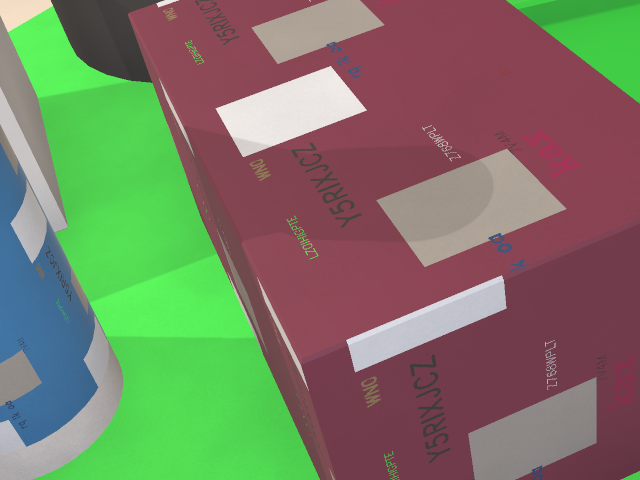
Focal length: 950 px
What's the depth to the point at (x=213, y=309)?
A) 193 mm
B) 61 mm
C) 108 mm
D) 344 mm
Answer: D
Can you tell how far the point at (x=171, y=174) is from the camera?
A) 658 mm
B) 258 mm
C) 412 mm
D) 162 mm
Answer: C
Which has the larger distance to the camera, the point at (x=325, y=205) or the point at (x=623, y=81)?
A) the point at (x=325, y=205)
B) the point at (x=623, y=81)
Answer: B
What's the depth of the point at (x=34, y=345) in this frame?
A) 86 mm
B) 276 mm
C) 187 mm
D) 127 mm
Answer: B
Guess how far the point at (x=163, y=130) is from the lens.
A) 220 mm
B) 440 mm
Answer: B
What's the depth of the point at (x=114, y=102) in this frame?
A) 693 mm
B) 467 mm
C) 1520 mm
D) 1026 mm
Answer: B
